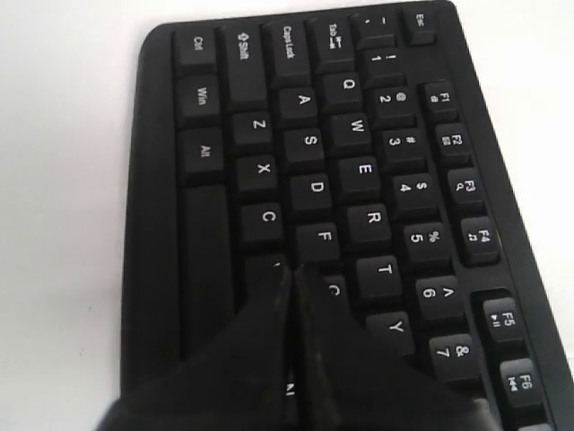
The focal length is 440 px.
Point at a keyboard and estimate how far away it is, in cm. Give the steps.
Location: (324, 138)
Edge pixels: (127, 209), (519, 216)
Size in the image = √((519 − 127)² + (216 − 209)²) = 392 px
True size ≈ 14.5 cm
Distance from the camera = focal length × true size / size in the image = 440 × 14.5 / 392 = 16.3 cm
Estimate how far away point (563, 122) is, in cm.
20.2
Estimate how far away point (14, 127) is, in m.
0.19
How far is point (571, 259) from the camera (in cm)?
18.0
